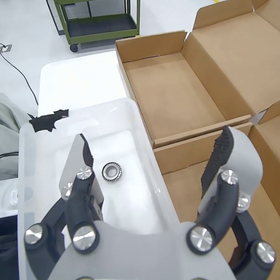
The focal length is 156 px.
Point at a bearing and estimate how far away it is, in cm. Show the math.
Position in the image: (111, 171)
Edge pixels: (109, 182), (113, 162)
Size in the image = √((113 − 109)² + (182 − 162)²) = 20 px
True size ≈ 3.7 cm
Depth = focal length × true size / size in the image = 156 × 3.7 / 20 = 28.9 cm
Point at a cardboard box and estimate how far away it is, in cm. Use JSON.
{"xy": [188, 152], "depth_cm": 28.1}
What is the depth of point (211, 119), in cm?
36.6
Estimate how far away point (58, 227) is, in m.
0.079
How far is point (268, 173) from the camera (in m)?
0.269
